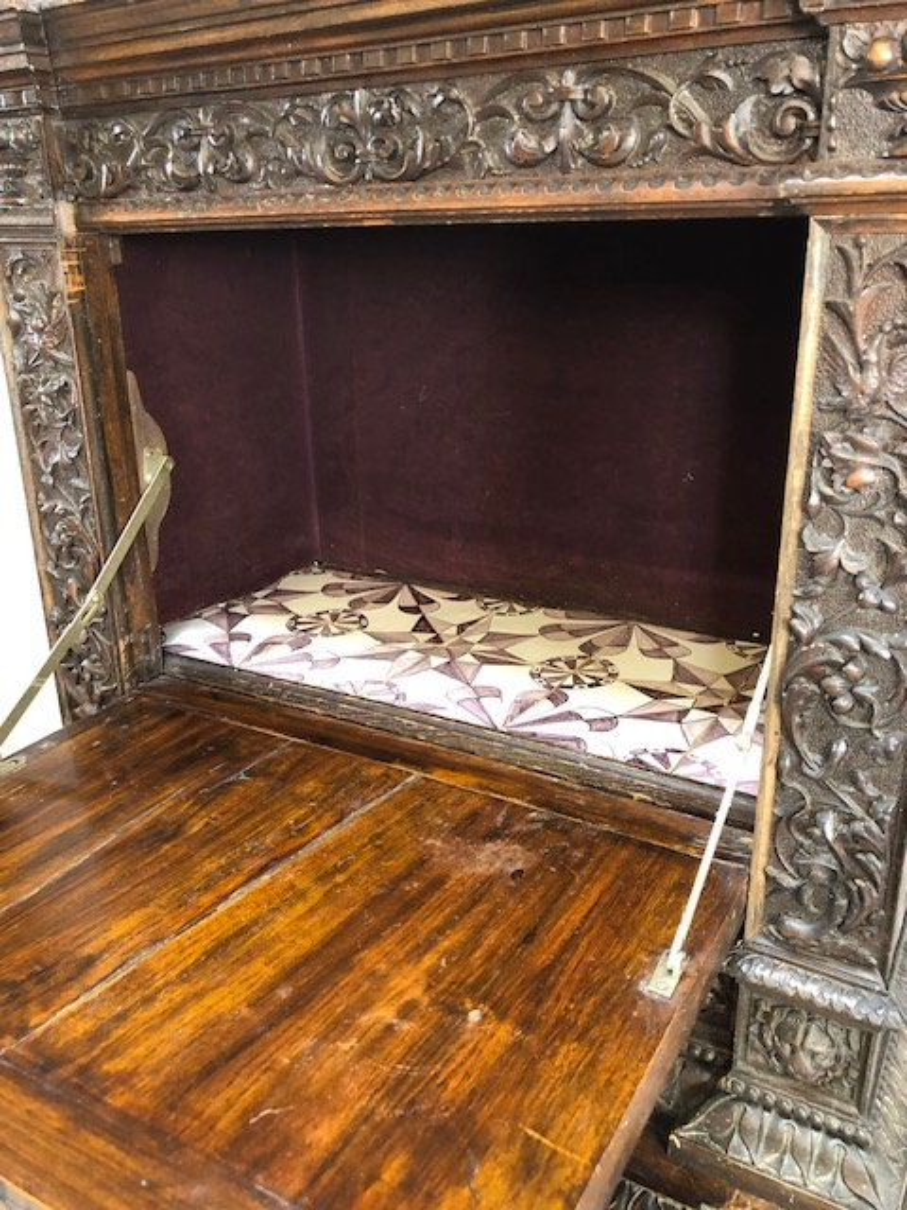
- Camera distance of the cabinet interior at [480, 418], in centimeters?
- The depth is 161.3 cm.
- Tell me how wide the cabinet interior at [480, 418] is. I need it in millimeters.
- Around 670 mm across.
